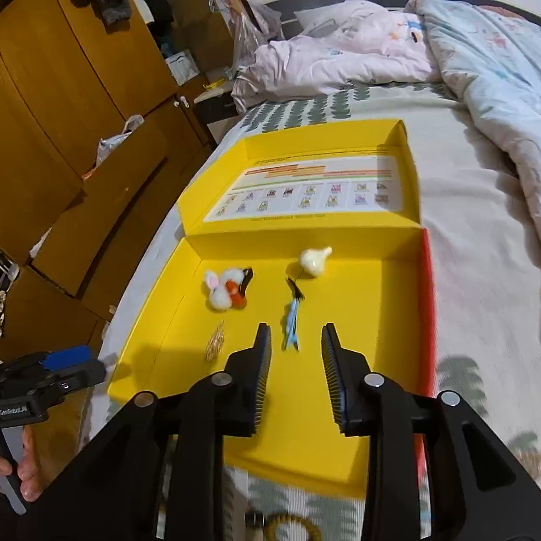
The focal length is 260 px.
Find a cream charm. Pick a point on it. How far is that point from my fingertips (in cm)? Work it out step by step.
Where the fingertips would meet: pixel (294, 338), depth ≈ 12.9 cm
Cream charm: pixel (314, 260), depth ≈ 28.4 cm
Ahead = object depth - fingertip depth = 28.4 - 12.9 = 15.5 cm
Right of the fingertips ≈ 2.3 cm
Down from the fingertips ≈ -4.4 cm
Distance = √(ahead² + right² + down²) = √(15.5² + 2.3² + (-4.4)²) = 16.3 cm
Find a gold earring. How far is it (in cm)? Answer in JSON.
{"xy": [214, 346], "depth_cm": 27.7}
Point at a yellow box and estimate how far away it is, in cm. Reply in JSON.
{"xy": [380, 316], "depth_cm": 24.8}
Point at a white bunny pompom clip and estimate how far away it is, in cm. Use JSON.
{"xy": [224, 289], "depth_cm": 29.1}
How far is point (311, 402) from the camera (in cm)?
21.4
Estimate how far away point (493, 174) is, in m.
0.291
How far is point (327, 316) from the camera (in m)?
0.266
